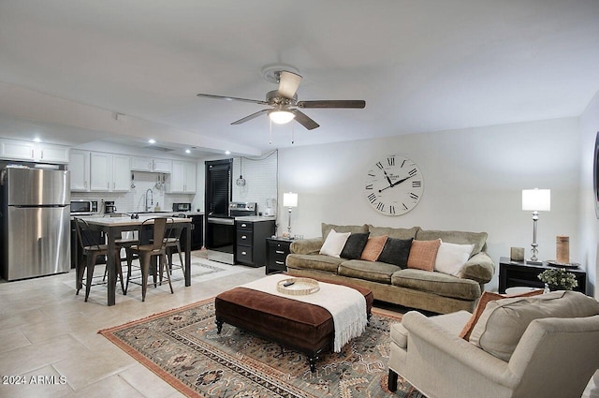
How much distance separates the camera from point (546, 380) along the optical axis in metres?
1.44

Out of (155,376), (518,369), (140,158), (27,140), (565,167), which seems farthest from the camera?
(140,158)

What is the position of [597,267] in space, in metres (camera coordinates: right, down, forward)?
(2.52, 0.58, 2.65)

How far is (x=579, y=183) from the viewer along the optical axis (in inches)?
138

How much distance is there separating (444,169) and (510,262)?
150 cm

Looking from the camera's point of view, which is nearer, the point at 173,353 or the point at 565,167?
the point at 173,353

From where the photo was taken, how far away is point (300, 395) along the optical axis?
2047 mm

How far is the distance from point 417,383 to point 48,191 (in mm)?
5732

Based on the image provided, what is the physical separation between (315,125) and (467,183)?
243cm

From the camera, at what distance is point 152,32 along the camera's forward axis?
2.11 metres

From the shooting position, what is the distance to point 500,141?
3988 mm

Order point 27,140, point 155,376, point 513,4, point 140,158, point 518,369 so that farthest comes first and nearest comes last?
point 140,158
point 27,140
point 155,376
point 513,4
point 518,369

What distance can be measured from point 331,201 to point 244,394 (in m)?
3.80

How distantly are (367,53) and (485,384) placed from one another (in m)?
2.17

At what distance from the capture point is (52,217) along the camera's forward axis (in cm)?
502

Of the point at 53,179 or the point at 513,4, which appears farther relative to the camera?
the point at 53,179

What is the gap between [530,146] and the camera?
3801mm

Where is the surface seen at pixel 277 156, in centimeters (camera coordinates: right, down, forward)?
(-44, -85, 632)

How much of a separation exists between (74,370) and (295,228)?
13.5 ft

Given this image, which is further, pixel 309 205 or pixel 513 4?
pixel 309 205

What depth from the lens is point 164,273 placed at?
5191 mm

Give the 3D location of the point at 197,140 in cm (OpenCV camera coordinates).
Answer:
(-168, -96, 520)

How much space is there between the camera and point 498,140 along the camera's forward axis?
400cm
